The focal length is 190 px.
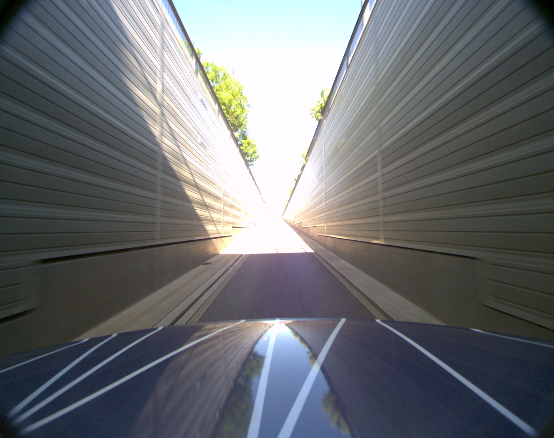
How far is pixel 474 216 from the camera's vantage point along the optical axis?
2.19 meters

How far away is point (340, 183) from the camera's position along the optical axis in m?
6.81

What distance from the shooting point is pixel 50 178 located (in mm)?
2291

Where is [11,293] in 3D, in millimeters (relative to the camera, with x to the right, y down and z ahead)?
(-2670, 722, 1949)

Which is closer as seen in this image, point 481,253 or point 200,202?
point 481,253

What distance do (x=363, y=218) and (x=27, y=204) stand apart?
18.7 feet

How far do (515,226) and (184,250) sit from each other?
20.1ft

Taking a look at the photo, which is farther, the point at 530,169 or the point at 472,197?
the point at 472,197

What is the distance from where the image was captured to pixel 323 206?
9.39m

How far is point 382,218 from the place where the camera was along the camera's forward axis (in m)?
4.14

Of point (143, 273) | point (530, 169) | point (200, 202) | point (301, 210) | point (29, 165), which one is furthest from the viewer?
point (301, 210)

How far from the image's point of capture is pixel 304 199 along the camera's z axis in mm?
16507

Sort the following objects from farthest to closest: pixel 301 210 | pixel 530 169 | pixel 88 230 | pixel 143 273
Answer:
pixel 301 210 > pixel 143 273 > pixel 88 230 > pixel 530 169

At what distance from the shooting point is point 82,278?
262 centimetres

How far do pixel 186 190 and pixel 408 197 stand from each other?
17.8 ft

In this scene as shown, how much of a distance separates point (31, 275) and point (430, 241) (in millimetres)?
4912

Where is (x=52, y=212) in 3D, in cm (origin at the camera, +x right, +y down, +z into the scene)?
(-268, -10, 232)

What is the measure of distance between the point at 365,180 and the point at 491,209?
3.05 metres

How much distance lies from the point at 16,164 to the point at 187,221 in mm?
3697

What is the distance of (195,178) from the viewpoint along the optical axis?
627cm

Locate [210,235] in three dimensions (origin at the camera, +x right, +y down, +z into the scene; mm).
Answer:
(-2609, 559, 7500)

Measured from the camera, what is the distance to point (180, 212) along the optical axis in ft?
17.4

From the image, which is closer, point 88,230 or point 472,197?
point 472,197
